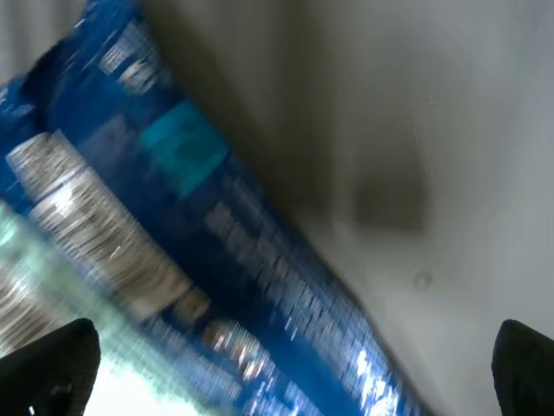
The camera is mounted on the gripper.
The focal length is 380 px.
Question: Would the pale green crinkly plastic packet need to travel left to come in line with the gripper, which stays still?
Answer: No

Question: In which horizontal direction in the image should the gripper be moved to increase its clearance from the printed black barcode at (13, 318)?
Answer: right

